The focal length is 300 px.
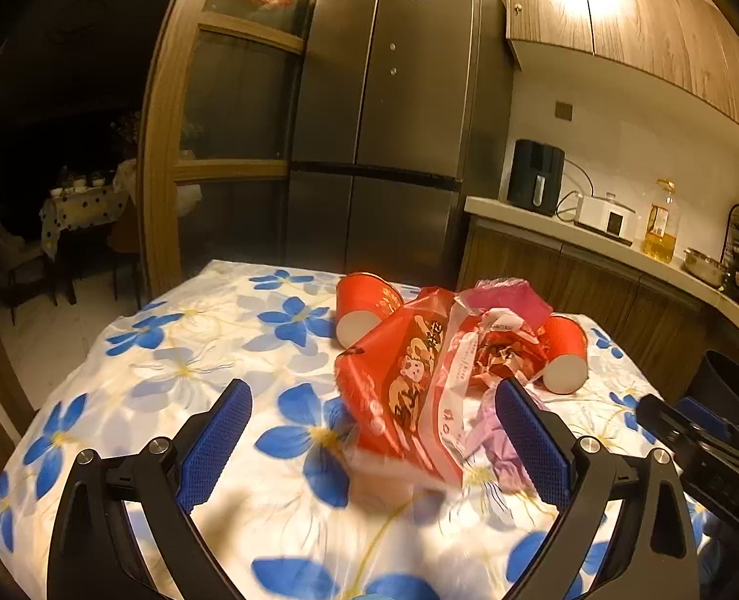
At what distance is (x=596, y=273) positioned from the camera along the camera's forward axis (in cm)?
71.8

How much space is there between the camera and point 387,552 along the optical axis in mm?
119

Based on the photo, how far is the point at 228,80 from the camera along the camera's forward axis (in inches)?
32.09

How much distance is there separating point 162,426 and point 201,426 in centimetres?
14.0

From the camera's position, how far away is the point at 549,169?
37.75 inches

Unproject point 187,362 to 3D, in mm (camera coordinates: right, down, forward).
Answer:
(-165, 57, 232)

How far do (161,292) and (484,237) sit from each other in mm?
1121

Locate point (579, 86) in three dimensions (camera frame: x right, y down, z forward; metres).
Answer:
(0.987, -1.014, 0.878)

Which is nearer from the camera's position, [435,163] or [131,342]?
[131,342]

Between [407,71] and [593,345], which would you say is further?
[407,71]

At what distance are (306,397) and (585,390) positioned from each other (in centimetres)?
29.7

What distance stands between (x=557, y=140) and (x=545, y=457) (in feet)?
4.938

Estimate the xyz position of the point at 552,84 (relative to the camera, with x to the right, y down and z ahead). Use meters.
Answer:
(0.870, -1.033, 0.953)

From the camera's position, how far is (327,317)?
0.358 meters

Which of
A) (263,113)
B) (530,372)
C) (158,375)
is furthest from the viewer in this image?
(263,113)

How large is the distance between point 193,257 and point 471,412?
1111mm

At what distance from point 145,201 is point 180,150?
8.65 inches

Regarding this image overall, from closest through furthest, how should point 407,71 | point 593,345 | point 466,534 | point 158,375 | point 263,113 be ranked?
point 466,534 < point 158,375 < point 593,345 < point 407,71 < point 263,113

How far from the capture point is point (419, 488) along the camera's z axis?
16.1 cm

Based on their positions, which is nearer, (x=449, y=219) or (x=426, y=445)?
(x=426, y=445)

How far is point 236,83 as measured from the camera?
33.35 inches

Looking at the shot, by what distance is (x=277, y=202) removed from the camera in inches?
48.39

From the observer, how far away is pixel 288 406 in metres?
0.216
